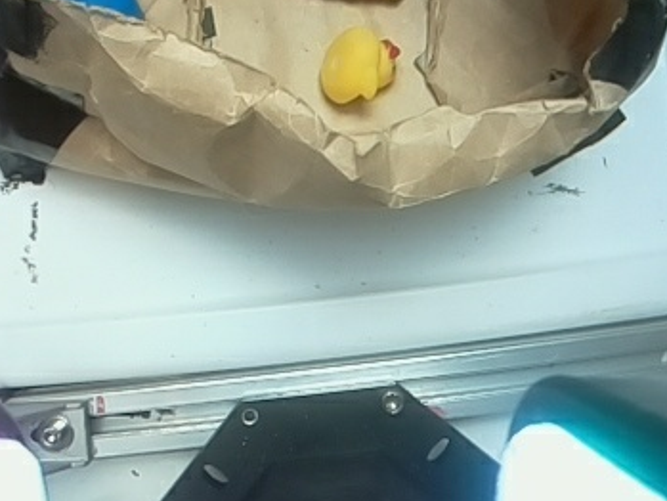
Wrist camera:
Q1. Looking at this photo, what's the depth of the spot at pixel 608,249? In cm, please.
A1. 30.5 cm

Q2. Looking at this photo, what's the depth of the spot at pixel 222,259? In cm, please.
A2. 28.5 cm

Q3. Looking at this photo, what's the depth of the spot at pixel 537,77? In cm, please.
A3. 29.2 cm

